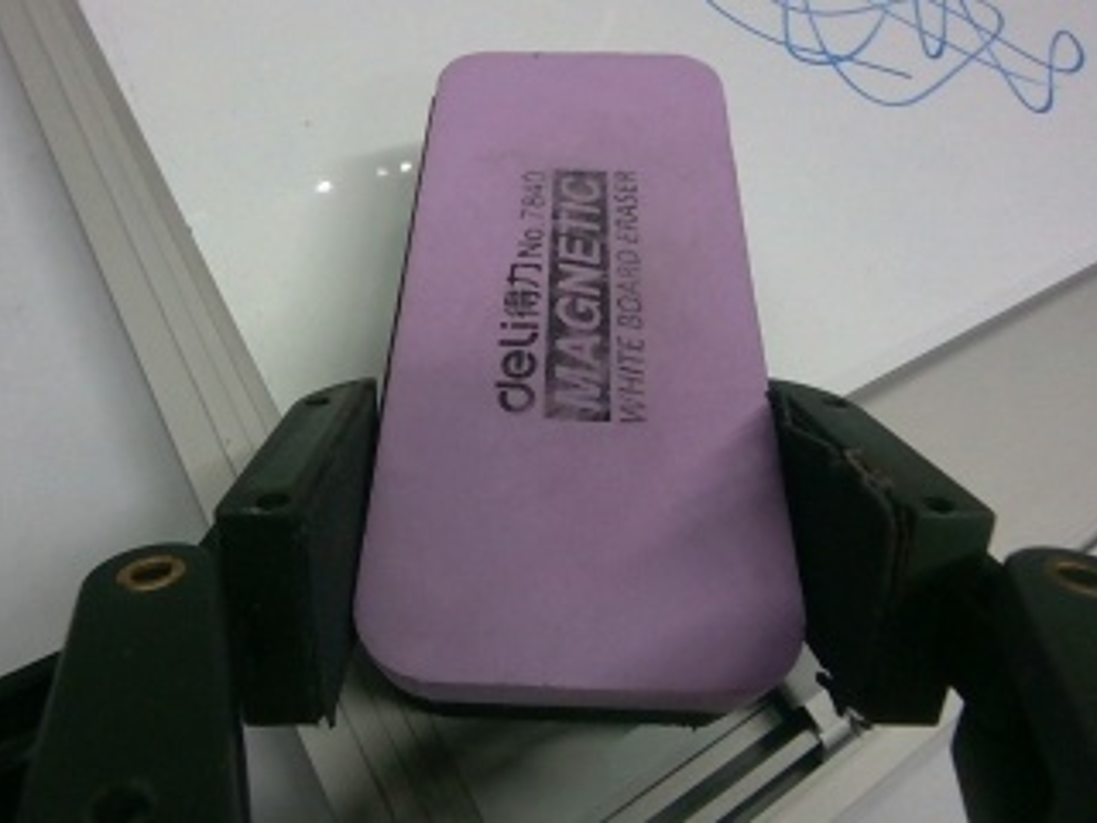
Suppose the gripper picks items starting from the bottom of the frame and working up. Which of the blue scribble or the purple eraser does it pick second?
the blue scribble
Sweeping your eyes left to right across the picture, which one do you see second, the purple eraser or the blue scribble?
the blue scribble
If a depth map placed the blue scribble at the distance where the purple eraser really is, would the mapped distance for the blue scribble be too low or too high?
too low
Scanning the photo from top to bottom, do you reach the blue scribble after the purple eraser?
no
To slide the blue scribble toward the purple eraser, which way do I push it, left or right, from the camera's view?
left
